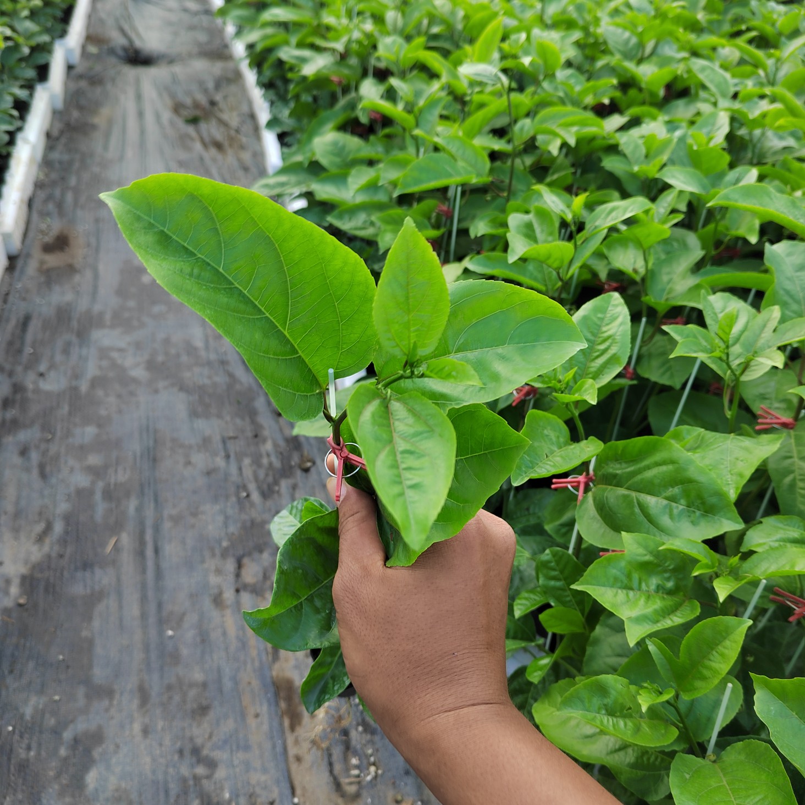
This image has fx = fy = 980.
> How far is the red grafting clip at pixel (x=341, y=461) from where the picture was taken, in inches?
18.6 inches
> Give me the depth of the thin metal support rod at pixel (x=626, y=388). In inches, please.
27.7 inches
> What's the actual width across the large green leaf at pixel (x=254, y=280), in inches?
2.4 inches
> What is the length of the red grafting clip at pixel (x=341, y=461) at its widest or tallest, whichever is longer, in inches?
1.2 inches
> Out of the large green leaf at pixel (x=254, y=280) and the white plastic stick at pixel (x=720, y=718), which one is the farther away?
The white plastic stick
